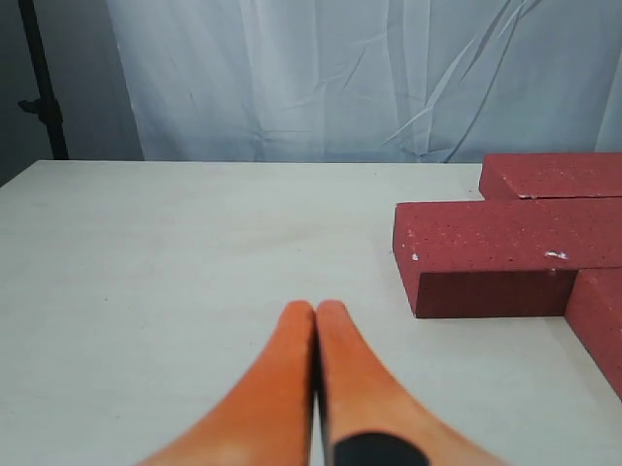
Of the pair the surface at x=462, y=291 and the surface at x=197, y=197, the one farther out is the surface at x=197, y=197.
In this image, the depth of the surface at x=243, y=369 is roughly fourteen inches.
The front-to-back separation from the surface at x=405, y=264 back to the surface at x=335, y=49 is nine inches.
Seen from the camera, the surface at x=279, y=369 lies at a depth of three inches.
